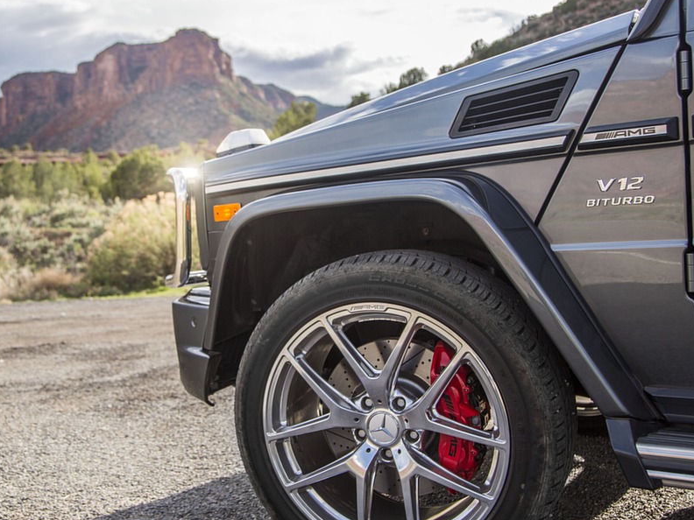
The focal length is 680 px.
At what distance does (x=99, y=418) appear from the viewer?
13.3 feet

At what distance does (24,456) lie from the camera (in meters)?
3.40

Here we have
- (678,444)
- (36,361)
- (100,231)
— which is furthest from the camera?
(100,231)

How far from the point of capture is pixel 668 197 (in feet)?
5.65

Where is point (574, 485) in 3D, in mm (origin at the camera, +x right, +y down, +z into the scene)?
(926, 920, 2758)

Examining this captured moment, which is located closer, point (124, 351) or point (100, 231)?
point (124, 351)

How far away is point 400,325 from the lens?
2.42m

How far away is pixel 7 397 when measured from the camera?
15.1 feet

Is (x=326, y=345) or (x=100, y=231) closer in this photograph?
(x=326, y=345)

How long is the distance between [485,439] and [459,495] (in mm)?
540

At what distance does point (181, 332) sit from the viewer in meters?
2.72

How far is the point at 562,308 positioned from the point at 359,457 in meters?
0.76

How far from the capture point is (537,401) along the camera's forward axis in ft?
6.02

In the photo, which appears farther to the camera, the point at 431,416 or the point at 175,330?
the point at 175,330

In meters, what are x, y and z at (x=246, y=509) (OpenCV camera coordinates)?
(-0.40, 1.00, 2.69)

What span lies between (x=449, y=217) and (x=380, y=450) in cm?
81

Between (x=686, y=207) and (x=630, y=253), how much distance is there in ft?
0.57

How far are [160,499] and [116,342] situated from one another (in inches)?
164

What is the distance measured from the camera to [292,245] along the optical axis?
104 inches

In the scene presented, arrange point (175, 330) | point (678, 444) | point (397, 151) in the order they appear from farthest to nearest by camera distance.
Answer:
point (175, 330)
point (397, 151)
point (678, 444)

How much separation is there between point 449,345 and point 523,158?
1.96 ft

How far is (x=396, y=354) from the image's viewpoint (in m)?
2.03

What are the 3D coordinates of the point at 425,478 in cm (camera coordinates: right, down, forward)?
(24, 68, 210)
